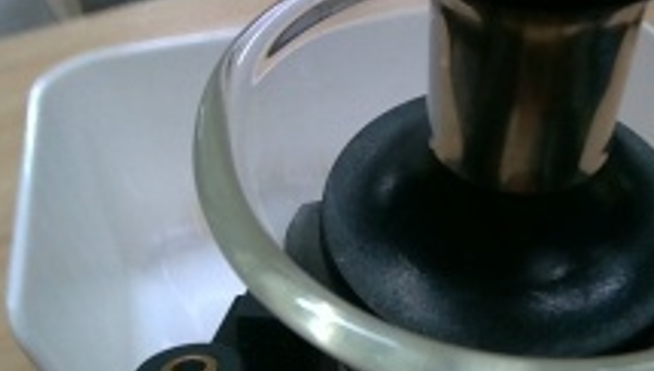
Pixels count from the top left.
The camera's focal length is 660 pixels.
Distance from the white tray seen at (74, 156) to pixel (44, 214)? Answer: 4.9 centimeters
From where this photo was taken, how far away is the white tray seen at (74, 156)? Answer: 25.1 centimeters
What is the distance between the camera and pixel (190, 281)? Answer: 28.5 centimeters
How far away does pixel (141, 272) sit from the point where this was shot? Answer: 28.5 centimeters
Check which of pixel (101, 71) and pixel (1, 135) is farther from the camera. Answer: pixel (1, 135)
closer to camera: pixel (144, 47) or pixel (31, 342)? Answer: pixel (31, 342)
